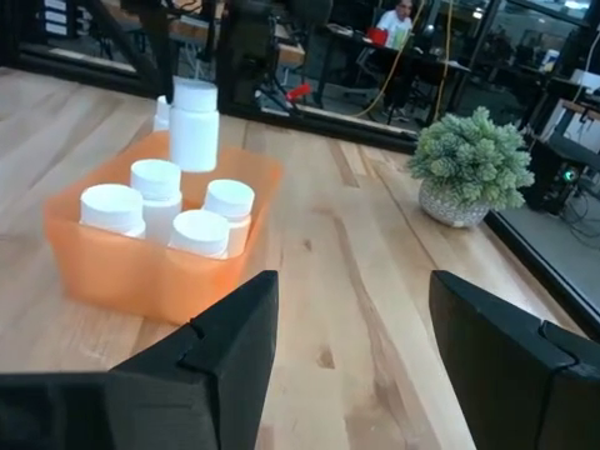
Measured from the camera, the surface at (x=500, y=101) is 3318 millimetres away.
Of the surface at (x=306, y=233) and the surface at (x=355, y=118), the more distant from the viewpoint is the surface at (x=355, y=118).
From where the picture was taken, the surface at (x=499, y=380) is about 70 millimetres away.
